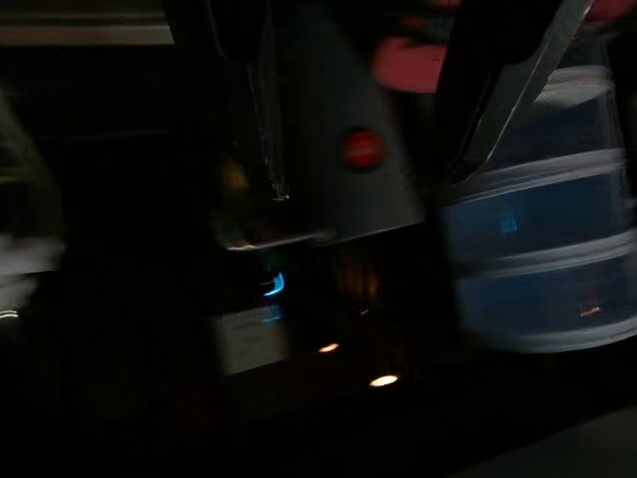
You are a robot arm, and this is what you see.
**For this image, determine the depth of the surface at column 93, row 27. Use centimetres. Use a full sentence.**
Measured from the camera, the surface at column 93, row 27 is 42.2 centimetres away.

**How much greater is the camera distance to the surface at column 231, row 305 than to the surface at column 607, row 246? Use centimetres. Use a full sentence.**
From the viewpoint, the surface at column 231, row 305 is farther than the surface at column 607, row 246 by approximately 11.1 centimetres.

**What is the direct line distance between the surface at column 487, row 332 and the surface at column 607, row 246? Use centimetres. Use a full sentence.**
Going straight from the surface at column 487, row 332 to the surface at column 607, row 246 covers 16.9 centimetres.

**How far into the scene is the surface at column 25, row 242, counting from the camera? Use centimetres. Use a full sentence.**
The camera is separated from the surface at column 25, row 242 by 30.9 centimetres.

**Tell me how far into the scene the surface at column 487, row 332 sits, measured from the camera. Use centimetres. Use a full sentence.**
Looking through the camera, the surface at column 487, row 332 is about 51.1 centimetres away.

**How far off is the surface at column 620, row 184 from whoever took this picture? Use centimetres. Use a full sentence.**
The surface at column 620, row 184 sits 46.5 centimetres from the camera.

